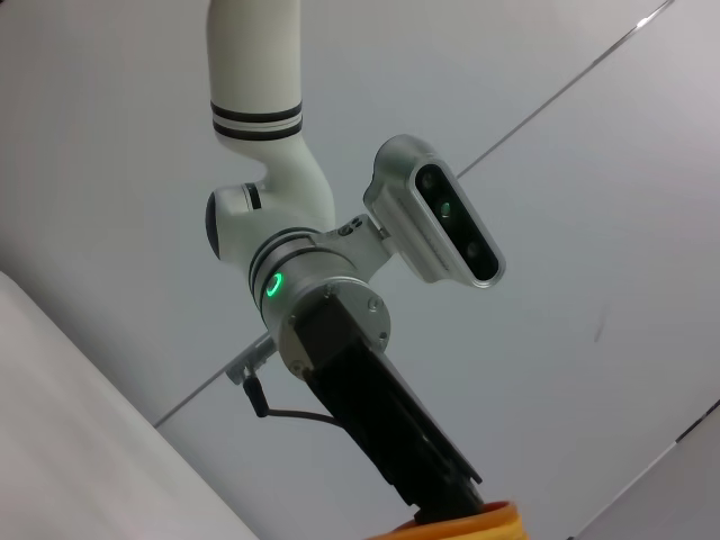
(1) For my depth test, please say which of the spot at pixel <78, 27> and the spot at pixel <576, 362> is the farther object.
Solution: That would be the spot at pixel <576, 362>.
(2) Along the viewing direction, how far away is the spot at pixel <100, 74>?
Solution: Roughly 26.7 in.
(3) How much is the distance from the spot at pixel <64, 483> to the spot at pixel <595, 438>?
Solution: Around 23.6 in.
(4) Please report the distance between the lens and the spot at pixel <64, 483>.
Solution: 18.6 in, roughly.
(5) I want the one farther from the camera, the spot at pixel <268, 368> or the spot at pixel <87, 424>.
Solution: That's the spot at pixel <268, 368>.
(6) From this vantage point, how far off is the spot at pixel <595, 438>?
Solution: Roughly 32.5 in from the viewpoint.
